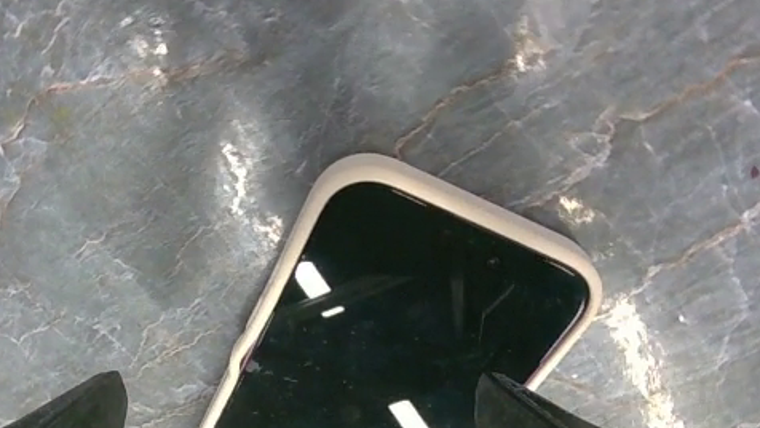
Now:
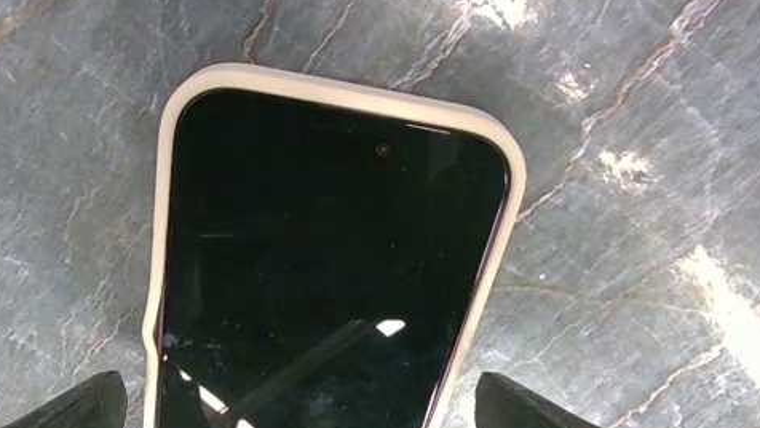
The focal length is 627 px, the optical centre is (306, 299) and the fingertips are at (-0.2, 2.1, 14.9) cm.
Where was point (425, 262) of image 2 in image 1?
[494, 354]
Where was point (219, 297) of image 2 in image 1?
[310, 343]
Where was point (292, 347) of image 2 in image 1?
[357, 394]
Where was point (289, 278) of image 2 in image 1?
[377, 341]
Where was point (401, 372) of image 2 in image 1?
out of view
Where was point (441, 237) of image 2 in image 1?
[514, 336]
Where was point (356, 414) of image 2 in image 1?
out of view
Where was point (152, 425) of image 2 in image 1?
out of view
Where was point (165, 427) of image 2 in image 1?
out of view
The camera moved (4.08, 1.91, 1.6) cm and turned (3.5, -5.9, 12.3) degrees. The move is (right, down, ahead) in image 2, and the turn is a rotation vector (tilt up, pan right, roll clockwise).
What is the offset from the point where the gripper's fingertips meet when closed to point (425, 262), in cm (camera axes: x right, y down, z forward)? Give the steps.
In image 1: (494, 354)
Lens distortion: small
Without the rotation = (494, 354) rotated by (-3.5, 5.9, -12.3) degrees = (580, 345)
Shift in x = 580 - 425 = 155 px
Pixels from centre = 580 - 306 = 274 px
Depth = (focal length * move right - pixels from centre * move ahead) / shift = (627 * 4.08 - 274 * 1.6) / 155 = (2558.16 - 438.4) / 155 = 2119.76 / 155 = 13.7 cm
Right of the camera = (x - centre x) * depth / focal length = (425 - 306) * 13.7 / 627 = 2.6 cm
Down from the camera = (y - centre y) * depth / focal length = (262 - 299) * 13.7 / 627 = -0.8 cm
From the fingertips = (right, down, depth) - fingertips = (2.6, -0.8, 13.7) - (-0.2, 2.1, 14.9) = (2.8, -2.9, -1.2) cm
Is that point where the fingertips would close? no
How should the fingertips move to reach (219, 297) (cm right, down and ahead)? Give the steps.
In image 1: (310, 343)
Lens distortion: small
Without the rotation = (310, 343) rotated by (-3.5, 5.9, -12.3) degrees = (388, 373)
Shift in x = 388 - 219 = 169 px
Pixels from centre = 388 - 306 = 82 px
Depth = (focal length * move right - pixels from centre * move ahead) / shift = (627 * 4.08 - 82 * 1.6) / 169 = (2558.16 - 131.2) / 169 = 2426.96 / 169 = 14.4 cm
Right of the camera = (x - centre x) * depth / focal length = (219 - 306) * 14.4 / 627 = -2.0 cm
Down from the camera = (y - centre y) * depth / focal length = (297 - 299) * 14.4 / 627 = 0.0 cm
From the fingertips = (right, down, depth) - fingertips = (-2.0, 0.0, 14.4) - (-0.2, 2.1, 14.9) = (-1.8, -2.1, -0.5) cm
Is that point where the fingertips would close? maybe
